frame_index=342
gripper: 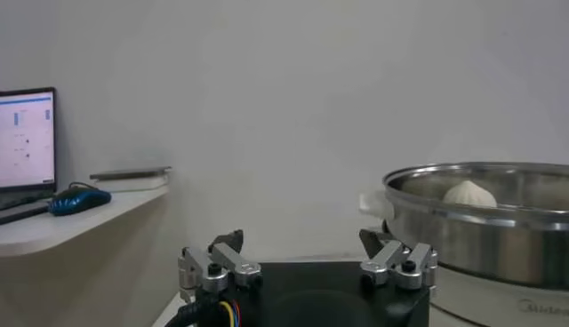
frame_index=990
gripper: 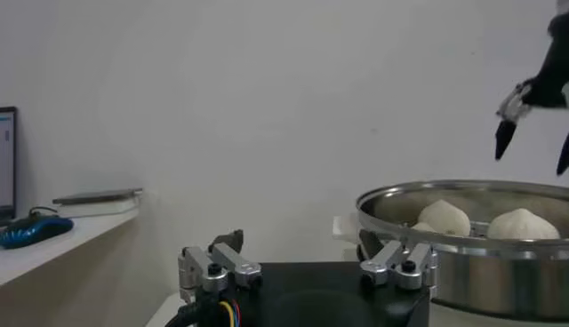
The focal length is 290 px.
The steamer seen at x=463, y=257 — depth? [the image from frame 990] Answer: 26.1 cm
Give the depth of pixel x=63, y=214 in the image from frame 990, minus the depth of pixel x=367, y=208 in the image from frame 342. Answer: 18.9 cm
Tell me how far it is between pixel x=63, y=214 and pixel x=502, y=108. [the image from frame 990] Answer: 82.5 cm
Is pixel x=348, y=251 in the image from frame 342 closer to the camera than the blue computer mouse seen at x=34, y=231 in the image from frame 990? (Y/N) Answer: N
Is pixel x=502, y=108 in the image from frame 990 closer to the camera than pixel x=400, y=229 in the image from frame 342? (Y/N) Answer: N
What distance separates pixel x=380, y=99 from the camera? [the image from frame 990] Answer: 63.8 cm
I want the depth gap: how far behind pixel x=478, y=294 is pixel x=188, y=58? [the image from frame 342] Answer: 37.3 cm
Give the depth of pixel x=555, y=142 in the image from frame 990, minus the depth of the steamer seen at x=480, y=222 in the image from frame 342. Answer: 36.2 cm
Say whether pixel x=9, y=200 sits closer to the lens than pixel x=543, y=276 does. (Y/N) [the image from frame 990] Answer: N
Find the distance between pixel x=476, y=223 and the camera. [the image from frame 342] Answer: 27.9 cm
